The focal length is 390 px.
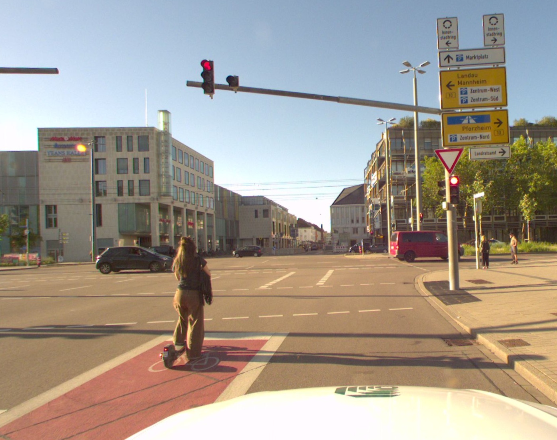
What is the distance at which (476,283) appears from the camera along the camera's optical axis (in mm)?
11181

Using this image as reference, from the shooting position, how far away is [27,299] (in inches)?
511

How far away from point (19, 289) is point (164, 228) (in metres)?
61.4

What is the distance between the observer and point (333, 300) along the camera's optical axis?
9.61 meters

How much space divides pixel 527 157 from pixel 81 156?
68.5 meters

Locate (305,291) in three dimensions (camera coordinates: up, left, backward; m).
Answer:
(-2.12, -0.91, -11.60)

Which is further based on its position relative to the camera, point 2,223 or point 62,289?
point 2,223

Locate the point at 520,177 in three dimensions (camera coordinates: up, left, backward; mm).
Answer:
(6820, -38493, -55376)

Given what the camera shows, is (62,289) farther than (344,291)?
Yes

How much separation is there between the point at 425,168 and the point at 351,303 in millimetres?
58990

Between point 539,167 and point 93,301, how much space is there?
60.0m

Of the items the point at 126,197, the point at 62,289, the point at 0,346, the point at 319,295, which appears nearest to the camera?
the point at 0,346

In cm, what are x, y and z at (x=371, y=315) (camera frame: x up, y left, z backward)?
(-189, -189, -743)

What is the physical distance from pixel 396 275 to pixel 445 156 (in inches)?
239

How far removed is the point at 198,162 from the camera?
85770mm

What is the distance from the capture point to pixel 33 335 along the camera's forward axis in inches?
300

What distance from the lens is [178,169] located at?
76.9 m

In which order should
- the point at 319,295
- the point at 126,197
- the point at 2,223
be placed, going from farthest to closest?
the point at 126,197
the point at 2,223
the point at 319,295

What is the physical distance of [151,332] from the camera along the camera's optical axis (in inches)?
281

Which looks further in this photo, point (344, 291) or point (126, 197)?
point (126, 197)

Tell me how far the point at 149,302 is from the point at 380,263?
15.8 meters

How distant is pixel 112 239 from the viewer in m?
68.0

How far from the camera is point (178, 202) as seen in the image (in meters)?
75.7
